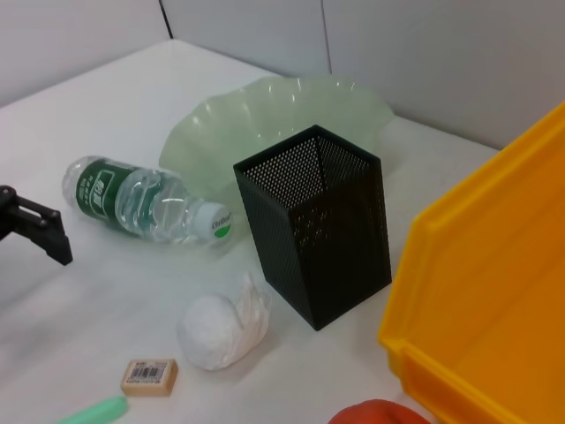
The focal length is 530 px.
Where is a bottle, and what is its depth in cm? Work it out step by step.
Position in the image: (146, 202)
Edges: (137, 235), (158, 171)
Size in the image = √((158 - 137)² + (235 - 171)²) = 67 px
Physical size ≈ 6.0 cm
Distance from the camera = focal length · physical size / size in the image = 530 · 6.0 / 67 = 47.5 cm
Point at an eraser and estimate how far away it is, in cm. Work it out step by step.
Position in the image: (147, 377)
Edges: (123, 378), (175, 378)
Size in the image = 175 - 123 = 52 px
Physical size ≈ 3.4 cm
Distance from the camera = focal length · physical size / size in the image = 530 · 3.4 / 52 = 34.7 cm
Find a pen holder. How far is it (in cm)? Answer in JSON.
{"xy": [305, 209], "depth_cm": 31.5}
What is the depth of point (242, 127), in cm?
57.7
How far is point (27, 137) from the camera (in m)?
0.715
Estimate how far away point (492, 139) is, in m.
0.518
